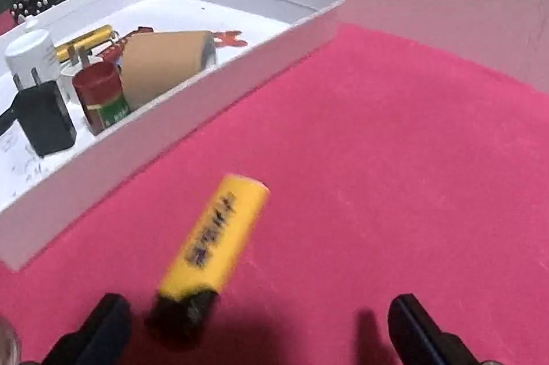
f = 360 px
What distance is there between the white box at pixel 16,197 and the yellow lighter at pixel 196,278? Answer in mm. A rough figure will do.
Answer:
About 87 mm.
Can you estimate how wide the yellow lighter at pixel 196,278 actually is? Answer in mm. A rough figure will do.
Answer:
About 23 mm.
